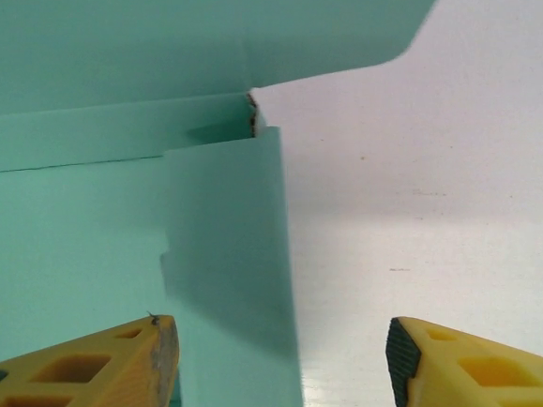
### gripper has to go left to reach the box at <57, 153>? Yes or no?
Yes

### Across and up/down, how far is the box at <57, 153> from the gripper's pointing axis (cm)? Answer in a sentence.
To line the gripper up with the box at <57, 153> in its own frame, it should move 8.2 cm to the left and 3.0 cm up.

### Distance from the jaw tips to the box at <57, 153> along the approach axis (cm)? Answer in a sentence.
The forward distance from the fingertips along the gripper's pointing direction to the box at <57, 153> is 5.7 cm.

